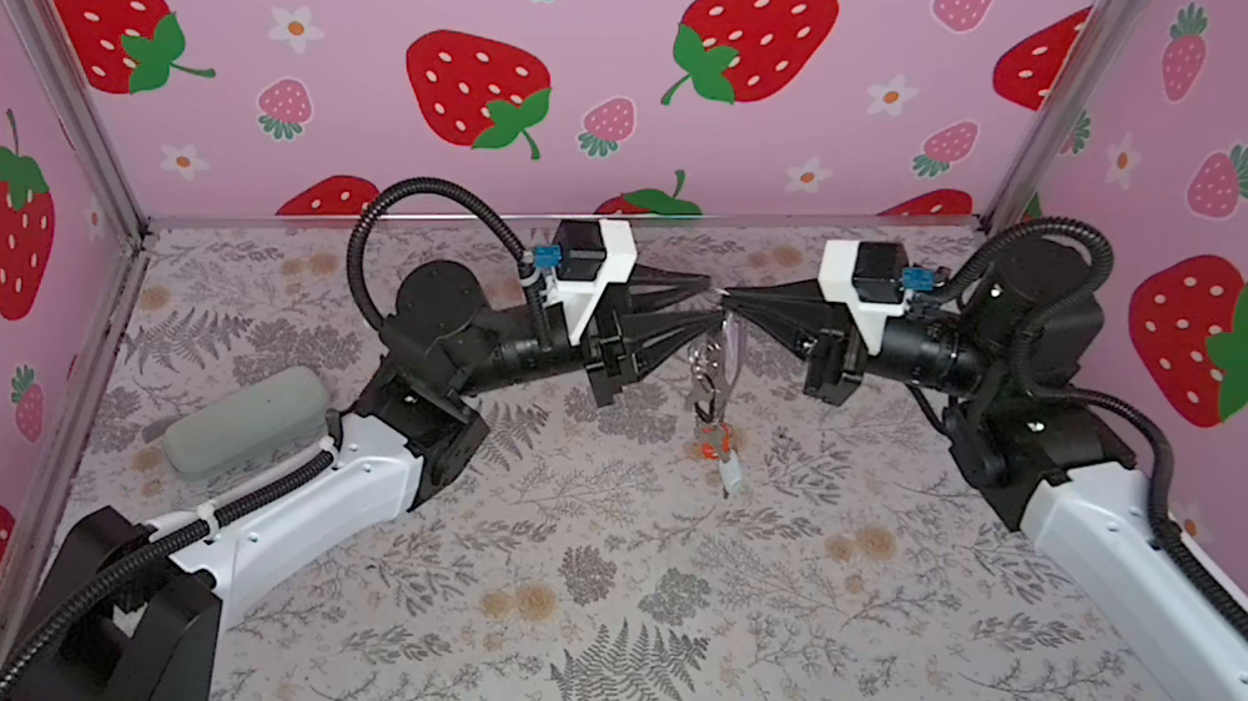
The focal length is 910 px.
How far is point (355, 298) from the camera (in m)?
0.56
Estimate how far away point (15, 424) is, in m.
1.01
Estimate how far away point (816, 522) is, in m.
0.97
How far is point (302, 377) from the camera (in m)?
1.05
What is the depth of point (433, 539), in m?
0.95
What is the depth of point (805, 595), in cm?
91.3
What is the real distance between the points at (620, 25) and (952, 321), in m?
0.58
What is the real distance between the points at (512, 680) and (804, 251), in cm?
67.6
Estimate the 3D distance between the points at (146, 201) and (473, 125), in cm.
46.7
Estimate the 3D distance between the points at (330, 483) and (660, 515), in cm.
50.7
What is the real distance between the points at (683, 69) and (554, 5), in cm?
17.9
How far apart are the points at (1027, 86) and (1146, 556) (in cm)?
80.1
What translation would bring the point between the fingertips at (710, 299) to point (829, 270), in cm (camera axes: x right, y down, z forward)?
5.4, -1.8, -9.1
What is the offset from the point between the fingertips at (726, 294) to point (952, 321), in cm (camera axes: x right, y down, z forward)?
14.2, 1.9, -5.0
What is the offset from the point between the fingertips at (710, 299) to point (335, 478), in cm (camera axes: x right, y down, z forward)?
-25.1, 11.0, -10.1
